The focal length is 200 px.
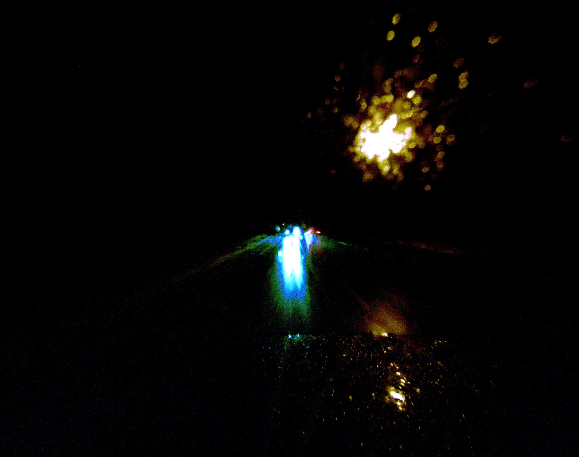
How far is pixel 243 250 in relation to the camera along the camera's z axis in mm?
14527

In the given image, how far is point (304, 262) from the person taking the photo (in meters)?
9.93

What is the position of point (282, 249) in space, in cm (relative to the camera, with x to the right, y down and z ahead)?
(-63, 149, 1639)

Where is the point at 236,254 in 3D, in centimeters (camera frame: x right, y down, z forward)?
(-332, 145, 1247)

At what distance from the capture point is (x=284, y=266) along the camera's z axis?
29.9 ft

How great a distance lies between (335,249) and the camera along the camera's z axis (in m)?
14.5

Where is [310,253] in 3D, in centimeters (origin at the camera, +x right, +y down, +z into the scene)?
(125, 147, 1295)

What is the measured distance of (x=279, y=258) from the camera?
37.5ft

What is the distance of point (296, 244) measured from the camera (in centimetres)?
2059

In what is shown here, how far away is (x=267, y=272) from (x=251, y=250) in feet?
25.9

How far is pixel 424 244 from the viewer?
14.3 metres

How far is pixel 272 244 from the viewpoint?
20.4 meters

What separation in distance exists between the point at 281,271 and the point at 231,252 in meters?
5.83

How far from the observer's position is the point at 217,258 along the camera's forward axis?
1073 centimetres
